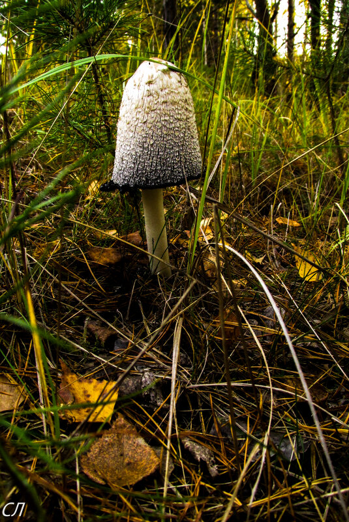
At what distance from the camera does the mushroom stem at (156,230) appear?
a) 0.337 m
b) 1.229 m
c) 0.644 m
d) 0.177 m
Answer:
a)
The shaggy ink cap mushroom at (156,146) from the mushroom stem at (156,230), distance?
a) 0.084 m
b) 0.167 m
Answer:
a)
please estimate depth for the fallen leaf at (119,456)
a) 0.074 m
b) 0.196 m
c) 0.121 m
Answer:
b)
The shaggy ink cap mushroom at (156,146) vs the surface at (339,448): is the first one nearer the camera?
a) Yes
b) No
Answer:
b)
